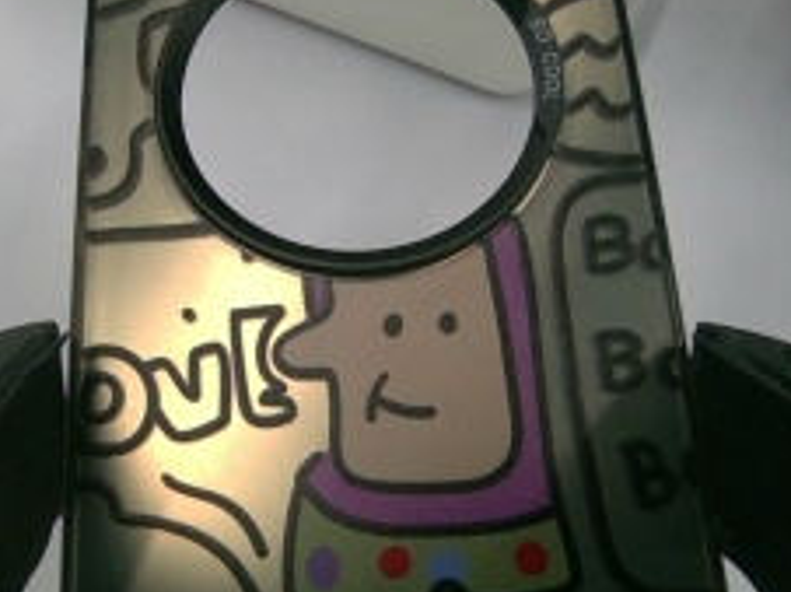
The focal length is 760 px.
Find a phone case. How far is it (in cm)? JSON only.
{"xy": [390, 555], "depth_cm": 8.1}
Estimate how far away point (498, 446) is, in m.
0.083
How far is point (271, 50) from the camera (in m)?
0.279
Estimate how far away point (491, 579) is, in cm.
7.9
